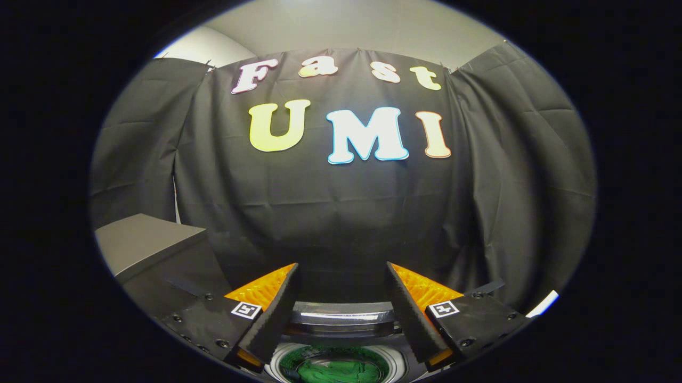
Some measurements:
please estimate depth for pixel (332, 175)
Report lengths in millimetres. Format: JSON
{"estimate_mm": 747}

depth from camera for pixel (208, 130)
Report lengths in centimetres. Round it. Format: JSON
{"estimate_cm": 66}

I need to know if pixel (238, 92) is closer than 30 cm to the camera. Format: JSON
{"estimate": false}

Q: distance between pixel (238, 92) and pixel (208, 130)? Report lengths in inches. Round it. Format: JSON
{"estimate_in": 12}

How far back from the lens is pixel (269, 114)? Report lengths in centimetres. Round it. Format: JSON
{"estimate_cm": 73}

